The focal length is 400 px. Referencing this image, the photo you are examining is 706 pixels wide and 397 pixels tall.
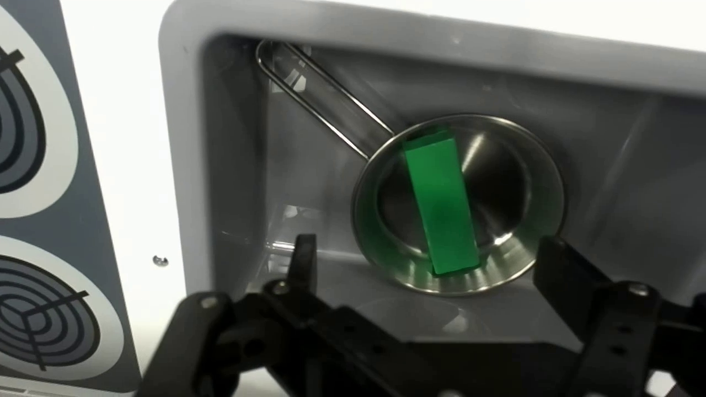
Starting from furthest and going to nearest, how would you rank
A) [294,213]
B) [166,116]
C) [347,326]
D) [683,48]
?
[294,213] → [166,116] → [683,48] → [347,326]

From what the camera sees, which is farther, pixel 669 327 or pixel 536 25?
pixel 536 25

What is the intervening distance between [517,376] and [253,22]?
0.14m

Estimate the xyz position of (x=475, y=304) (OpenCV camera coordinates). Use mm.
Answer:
(81, 69, 268)

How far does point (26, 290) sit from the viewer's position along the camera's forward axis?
227mm

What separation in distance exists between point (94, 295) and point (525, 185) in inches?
9.98

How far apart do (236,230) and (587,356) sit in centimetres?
18.9

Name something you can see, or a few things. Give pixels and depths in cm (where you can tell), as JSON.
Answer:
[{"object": "wire handle", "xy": [315, 111]}, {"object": "stove", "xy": [66, 225], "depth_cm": 20.3}, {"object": "grey sink", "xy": [185, 110], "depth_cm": 16.6}, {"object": "round silver pan", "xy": [544, 193], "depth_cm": 23.2}]

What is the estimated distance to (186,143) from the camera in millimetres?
173

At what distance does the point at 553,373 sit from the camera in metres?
0.09

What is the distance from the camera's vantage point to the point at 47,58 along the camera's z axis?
161 millimetres

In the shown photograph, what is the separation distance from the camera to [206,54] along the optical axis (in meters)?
0.16

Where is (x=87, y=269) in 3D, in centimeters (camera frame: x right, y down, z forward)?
(-14.1, 3.7, 21.6)

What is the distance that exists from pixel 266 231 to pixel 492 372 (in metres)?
0.21

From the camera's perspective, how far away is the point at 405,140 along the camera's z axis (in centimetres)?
21.7

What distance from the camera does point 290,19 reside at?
5.66 inches

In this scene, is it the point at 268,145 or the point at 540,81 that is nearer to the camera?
the point at 540,81

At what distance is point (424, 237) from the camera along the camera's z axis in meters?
0.27
